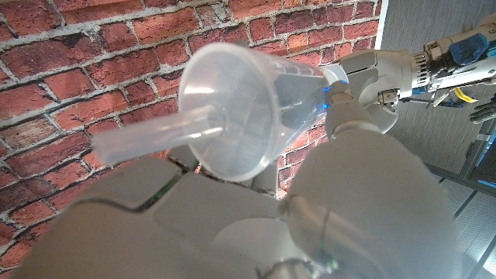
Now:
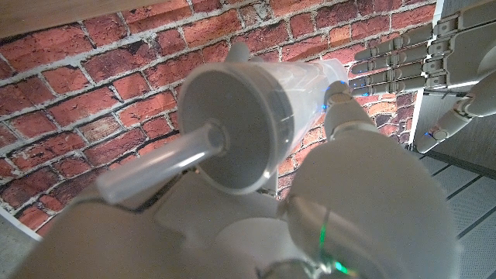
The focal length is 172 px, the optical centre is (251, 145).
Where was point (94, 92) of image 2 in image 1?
[18, 90]
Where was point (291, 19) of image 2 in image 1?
[250, 23]
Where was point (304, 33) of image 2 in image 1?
[264, 38]
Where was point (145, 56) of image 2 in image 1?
[86, 50]
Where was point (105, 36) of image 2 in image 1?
[31, 24]
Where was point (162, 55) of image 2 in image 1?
[108, 51]
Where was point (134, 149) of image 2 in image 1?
[77, 156]
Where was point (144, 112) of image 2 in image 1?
[88, 114]
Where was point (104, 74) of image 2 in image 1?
[31, 69]
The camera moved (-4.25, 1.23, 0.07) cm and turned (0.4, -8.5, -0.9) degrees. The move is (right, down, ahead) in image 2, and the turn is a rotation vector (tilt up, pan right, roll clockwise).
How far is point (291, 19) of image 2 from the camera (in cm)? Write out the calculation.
Same point in image 1: (250, 23)
Lens distortion: small, but non-square pixels can throw off triangulation
Depth ≈ 56.4 cm
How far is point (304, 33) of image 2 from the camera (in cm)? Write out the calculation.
Same point in image 1: (264, 38)
Lens distortion: small, but non-square pixels can throw off triangulation
Depth ≈ 58.4 cm
